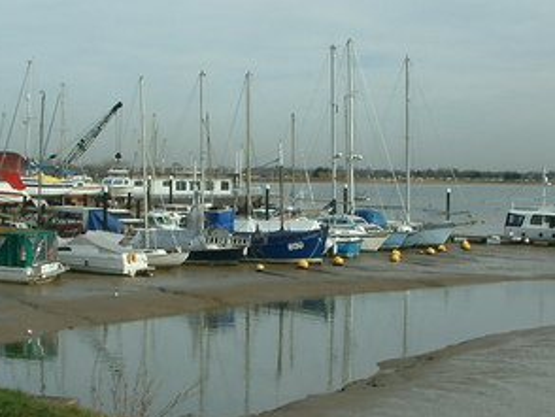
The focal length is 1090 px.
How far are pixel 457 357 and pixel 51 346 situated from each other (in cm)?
1056

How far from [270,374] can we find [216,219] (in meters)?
32.6

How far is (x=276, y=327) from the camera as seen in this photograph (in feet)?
111

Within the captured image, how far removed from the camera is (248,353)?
93.6ft

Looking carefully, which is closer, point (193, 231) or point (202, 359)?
point (202, 359)

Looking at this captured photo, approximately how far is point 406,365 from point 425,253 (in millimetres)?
37757

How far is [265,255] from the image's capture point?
5218 centimetres

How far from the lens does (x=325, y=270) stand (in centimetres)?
5155

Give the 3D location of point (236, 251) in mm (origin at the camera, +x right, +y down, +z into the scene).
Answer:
(-1896, 2044, 50832)

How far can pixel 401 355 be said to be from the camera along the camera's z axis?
29147mm

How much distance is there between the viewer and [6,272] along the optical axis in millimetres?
39255

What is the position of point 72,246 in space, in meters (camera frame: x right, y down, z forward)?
(-8.48, 1.58, 45.07)

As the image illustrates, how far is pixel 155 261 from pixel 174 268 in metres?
0.91

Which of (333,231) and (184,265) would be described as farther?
(333,231)

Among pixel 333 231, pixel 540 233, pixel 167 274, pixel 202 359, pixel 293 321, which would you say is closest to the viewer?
pixel 202 359

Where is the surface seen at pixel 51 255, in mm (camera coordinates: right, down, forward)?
(-8749, 1843, 42214)

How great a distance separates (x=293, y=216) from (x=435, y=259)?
16.1 meters

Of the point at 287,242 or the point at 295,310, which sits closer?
the point at 295,310

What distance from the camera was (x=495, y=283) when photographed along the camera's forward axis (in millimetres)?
50060

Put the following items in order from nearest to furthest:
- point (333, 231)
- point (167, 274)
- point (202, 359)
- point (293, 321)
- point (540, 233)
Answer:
point (202, 359)
point (293, 321)
point (167, 274)
point (333, 231)
point (540, 233)

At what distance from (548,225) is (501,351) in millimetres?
48015

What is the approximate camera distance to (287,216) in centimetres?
7421

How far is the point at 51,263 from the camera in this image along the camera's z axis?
41196mm
